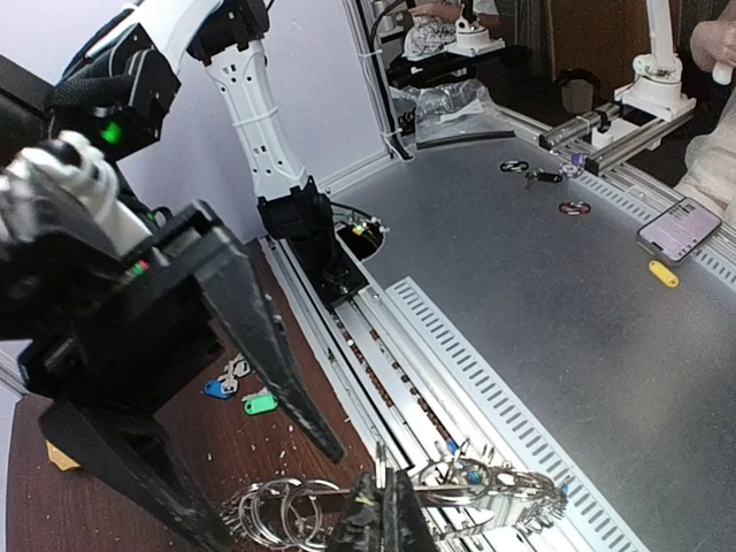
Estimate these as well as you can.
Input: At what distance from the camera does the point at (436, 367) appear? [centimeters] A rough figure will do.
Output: 43
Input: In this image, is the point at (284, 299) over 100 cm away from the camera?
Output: No.
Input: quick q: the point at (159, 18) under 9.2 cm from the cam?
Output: No.
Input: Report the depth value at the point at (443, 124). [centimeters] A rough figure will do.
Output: 77
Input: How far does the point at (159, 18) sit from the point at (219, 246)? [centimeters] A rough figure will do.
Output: 23
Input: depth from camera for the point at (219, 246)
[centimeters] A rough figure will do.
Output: 12
